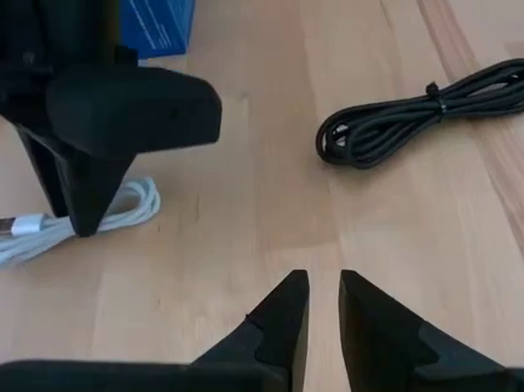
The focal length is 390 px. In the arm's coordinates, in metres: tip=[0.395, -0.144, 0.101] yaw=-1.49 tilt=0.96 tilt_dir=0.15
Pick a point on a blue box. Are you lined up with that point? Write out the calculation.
Blue box: at (155, 23)
Spot straight below the gripper: (327, 380)
Offset right in the picture: about -0.119 m
Offset up in the picture: about 0.253 m
Picture right, in the arm's axes = (cos(yaw), sin(yaw)) = (cos(-1.49), sin(-1.49)) = (0.081, -0.997)
Picture up, in the arm's axes = (-sin(yaw), cos(yaw)) = (0.997, 0.081)
Move = offset right * picture right + offset up * picture up = -0.119 * (0.081, -0.997) + 0.253 * (0.997, 0.081) = (0.243, 0.139) m
Goal = tip + move = (0.395, -0.144) + (0.243, 0.139) = (0.638, -0.005) m
Distance to move = sqrt(0.243^2 + 0.139^2) = 0.280 m
Lined up (within 0.02 m)? 0.280 >= 0.02, so no
